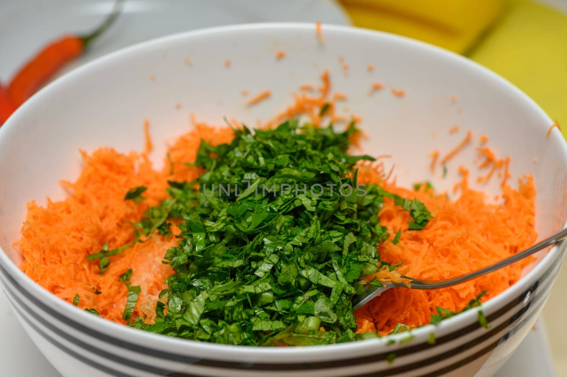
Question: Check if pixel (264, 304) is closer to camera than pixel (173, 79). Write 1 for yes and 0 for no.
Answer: 1

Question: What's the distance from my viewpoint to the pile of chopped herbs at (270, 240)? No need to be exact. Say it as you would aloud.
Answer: thirty centimetres

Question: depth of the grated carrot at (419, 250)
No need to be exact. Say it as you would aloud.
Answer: thirty-two centimetres

